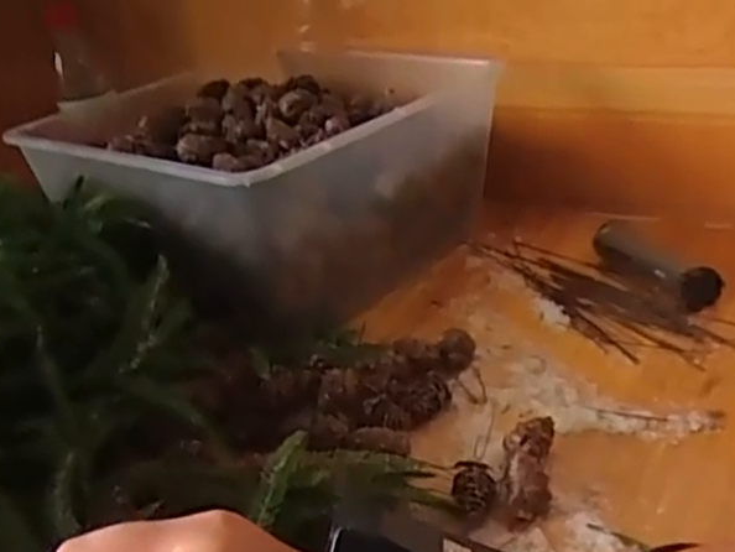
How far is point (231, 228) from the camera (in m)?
0.666
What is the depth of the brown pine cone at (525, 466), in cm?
44.9
